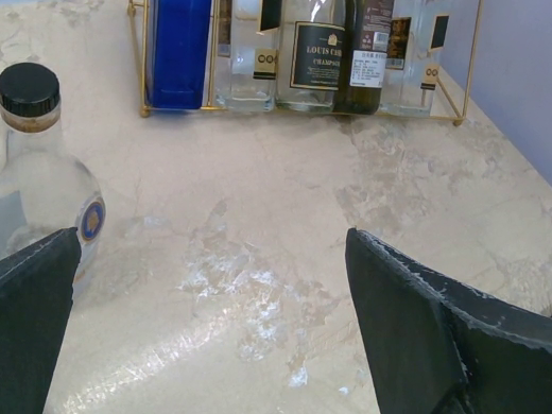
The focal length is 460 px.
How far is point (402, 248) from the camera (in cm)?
55.5
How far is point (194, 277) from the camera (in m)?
0.456
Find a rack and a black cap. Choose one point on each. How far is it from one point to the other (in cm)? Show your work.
Rack: pixel (455, 114), depth ≈ 74.4 cm
Black cap: pixel (28, 80), depth ≈ 22.1 cm
Offset across the image ≈ 46.3 cm
Depth offset = 74.4 - 22.1 = 52.3 cm
Distance = √(offset across the image² + depth offset²) = √(46.3² + 52.3²) = 69.8 cm
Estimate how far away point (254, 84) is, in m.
0.550
